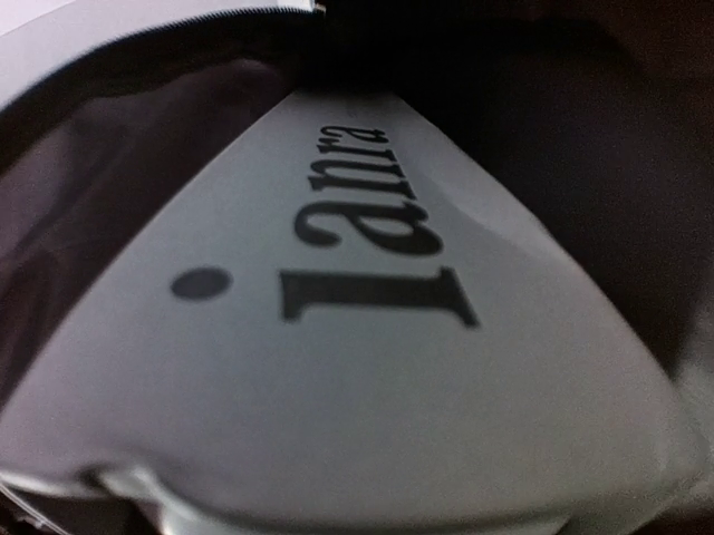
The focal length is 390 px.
Which has the larger depth value, point (549, 70) or point (637, 176)? Use a full sentence. Answer: Between point (549, 70) and point (637, 176), the more distant from the lens is point (549, 70).
From the camera, how far is point (40, 61), in centimetres? Use a full sentence. Answer: In this image, the depth of point (40, 61) is roughly 43.6 cm.
Kindly provide the distance between point (642, 20) and point (582, 47). Report lengths in centimetres. Use a full sentence. Answer: distance from point (642, 20) to point (582, 47) is roughly 2.9 cm
